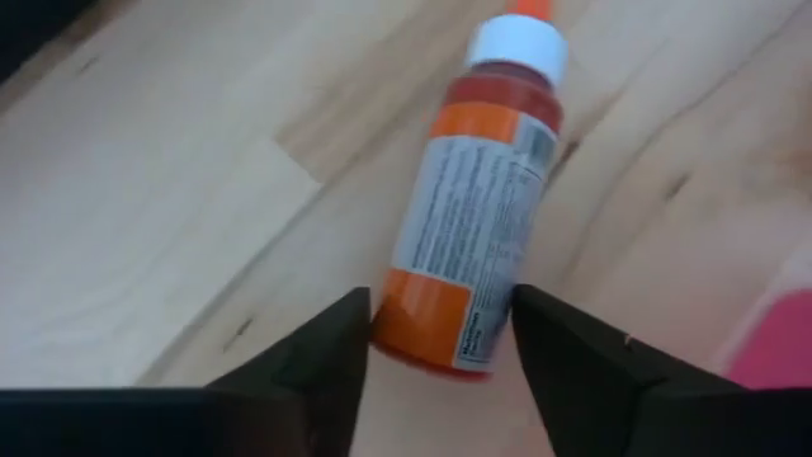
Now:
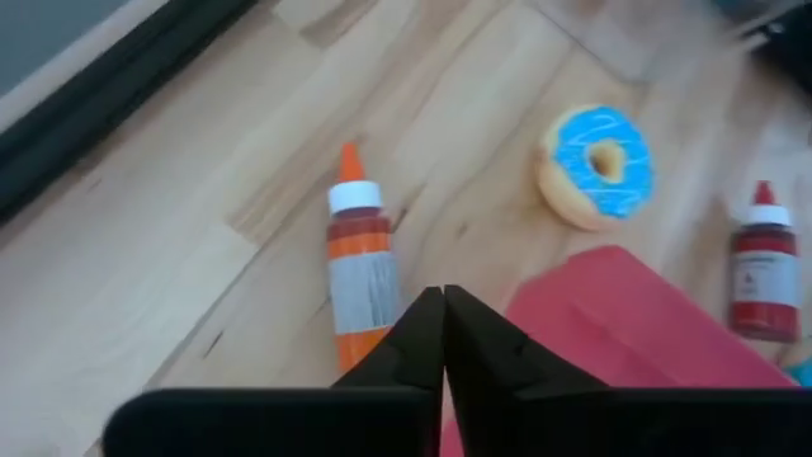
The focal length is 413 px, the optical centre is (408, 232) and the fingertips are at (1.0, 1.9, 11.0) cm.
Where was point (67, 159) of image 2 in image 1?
[56, 21]
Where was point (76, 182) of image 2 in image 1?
[63, 58]
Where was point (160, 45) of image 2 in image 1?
out of view
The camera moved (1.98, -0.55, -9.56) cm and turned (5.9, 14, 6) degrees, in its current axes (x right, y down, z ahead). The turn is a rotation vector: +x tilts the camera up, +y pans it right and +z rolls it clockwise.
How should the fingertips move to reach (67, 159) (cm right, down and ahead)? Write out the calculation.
Same point in image 1: (56, 21)
Lens distortion: small
Corrected for the turn = (56, 21) rotated by (-5.9, -14, -6) degrees = (-168, 70)
Disparity in x = -168 - 67 = -235 px
Pixels from centre = -168 - 408 = -576 px
Depth = (focal length × move right - pixels from centre × move ahead) / disparity = (413 × 1.98 - (-576) × (-9.56)) / (-235) = (817.74 - 5506.56) / (-235) = -4688.82 / (-235) = 20.0 cm
Right of the camera ≈ -16.8 cm
Down from the camera ≈ -3.6 cm
Offset = (right, down, depth) - fingertips = (-16.8, -3.6, 20.0) - (1.0, 1.9, 11.0) = (-17.8, -5.5, 9.0) cm
Between the fingers? no
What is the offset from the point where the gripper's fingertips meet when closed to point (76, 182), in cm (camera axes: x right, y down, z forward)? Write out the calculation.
Same point in image 1: (63, 58)
Lens distortion: small
Corrected for the turn = (63, 58) rotated by (-5.9, -14, -6) degrees = (-157, 115)
Disparity in x = -157 - 76 = -233 px
Pixels from centre = -157 - 408 = -565 px
Depth = (focal length × move right - pixels from centre × move ahead) / disparity = (413 × 1.98 - (-565) × (-9.56)) / (-233) = (817.74 - 5401.4) / (-233) = -4583.66 / (-233) = 19.7 cm
Right of the camera ≈ -16.1 cm
Down from the camera ≈ -2.4 cm
Offset = (right, down, depth) - fingertips = (-16.1, -2.4, 19.7) - (1.0, 1.9, 11.0) = (-17.1, -4.3, 8.7) cm
Between the fingers? no
